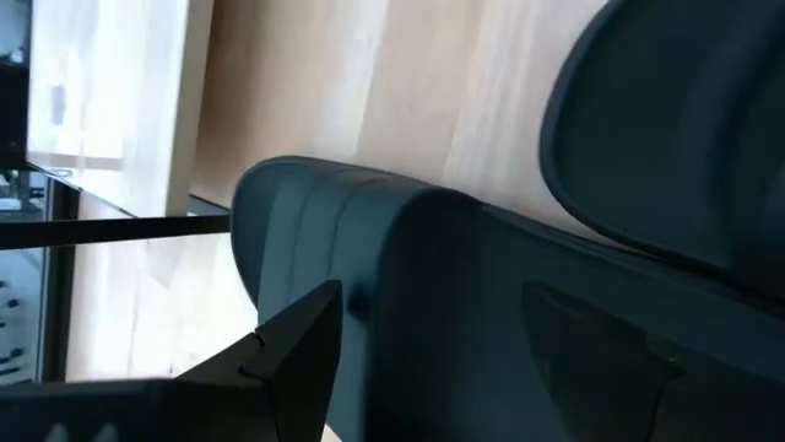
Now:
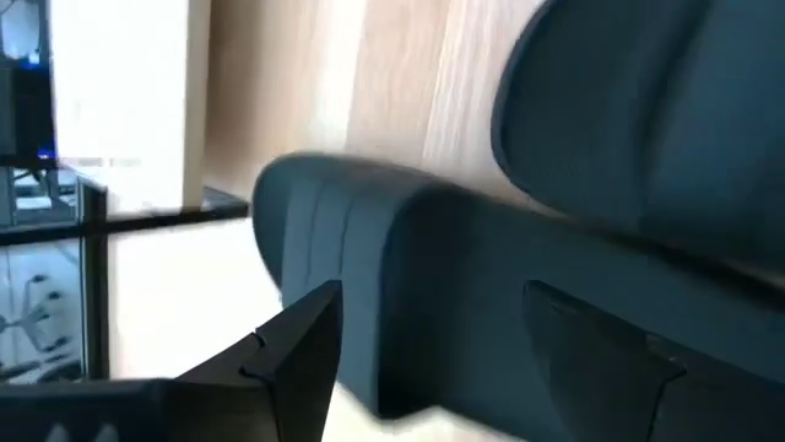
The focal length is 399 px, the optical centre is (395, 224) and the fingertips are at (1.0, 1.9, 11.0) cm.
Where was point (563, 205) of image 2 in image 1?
[618, 229]
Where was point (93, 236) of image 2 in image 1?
[60, 245]
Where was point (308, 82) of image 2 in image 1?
[317, 83]
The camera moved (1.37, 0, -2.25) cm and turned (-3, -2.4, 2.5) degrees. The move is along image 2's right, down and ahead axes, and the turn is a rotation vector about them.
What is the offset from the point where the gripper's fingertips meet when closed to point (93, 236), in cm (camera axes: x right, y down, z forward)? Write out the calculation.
Same point in image 1: (60, 245)
Lens distortion: small
With the camera's turn undone = (60, 245) rotated by (3, 2.4, -2.5) degrees = (89, 237)
Parallax in x = 89 - 93 = -4 px, too small to triangulate
Depth by eye ≈ 19.6 cm
Right of the camera ≈ -15.1 cm
Down from the camera ≈ 0.6 cm
From the fingertips = (right, down, depth) - fingertips = (-15.1, 0.6, 19.6) - (1.0, 1.9, 11.0) = (-16.1, -1.3, 8.6) cm
Between the fingers? no
